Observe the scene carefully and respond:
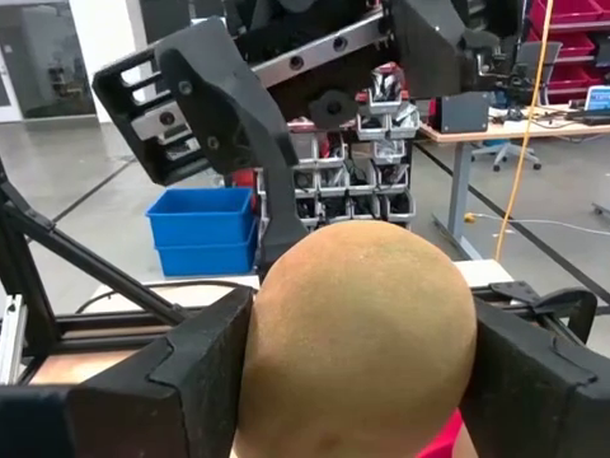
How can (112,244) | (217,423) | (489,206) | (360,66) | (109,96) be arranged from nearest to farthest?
1. (217,423)
2. (109,96)
3. (360,66)
4. (112,244)
5. (489,206)

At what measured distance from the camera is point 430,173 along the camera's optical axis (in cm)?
380.7

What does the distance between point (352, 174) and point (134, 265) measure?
1.42m

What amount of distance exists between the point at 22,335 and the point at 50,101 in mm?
5704

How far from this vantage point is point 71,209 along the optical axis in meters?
3.38

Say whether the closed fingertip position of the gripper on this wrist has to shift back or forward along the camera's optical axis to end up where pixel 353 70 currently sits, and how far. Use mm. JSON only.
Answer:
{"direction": "forward", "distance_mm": 81}

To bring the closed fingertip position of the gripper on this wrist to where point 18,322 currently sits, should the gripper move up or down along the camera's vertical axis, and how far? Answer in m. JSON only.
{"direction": "down", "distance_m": 0.105}

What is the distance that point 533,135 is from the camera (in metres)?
2.02

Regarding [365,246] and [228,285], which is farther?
[228,285]

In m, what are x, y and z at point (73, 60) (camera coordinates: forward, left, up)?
(5.002, 2.867, 2.081)

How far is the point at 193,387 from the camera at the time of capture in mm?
63

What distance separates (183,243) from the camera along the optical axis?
7.347ft

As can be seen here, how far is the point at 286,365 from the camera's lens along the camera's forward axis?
7.8 centimetres

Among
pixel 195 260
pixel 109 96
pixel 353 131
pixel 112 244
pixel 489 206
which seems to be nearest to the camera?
pixel 109 96

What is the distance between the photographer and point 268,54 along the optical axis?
0.598 ft

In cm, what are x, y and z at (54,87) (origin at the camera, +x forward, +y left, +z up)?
(509.9, 316.6, 178.7)

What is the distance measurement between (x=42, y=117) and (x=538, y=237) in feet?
18.87

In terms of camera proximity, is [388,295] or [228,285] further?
[228,285]

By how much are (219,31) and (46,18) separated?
6.08 meters

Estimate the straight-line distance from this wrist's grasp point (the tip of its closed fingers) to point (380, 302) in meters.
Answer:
0.03

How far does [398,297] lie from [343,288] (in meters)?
0.01

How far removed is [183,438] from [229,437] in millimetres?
25

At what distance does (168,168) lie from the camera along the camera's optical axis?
0.19 m

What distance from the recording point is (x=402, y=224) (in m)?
2.24

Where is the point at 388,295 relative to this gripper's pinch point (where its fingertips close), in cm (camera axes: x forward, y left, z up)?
(-3.2, -0.6, 0.6)

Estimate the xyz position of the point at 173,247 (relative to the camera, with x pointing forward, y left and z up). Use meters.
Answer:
(2.251, 0.725, -0.102)
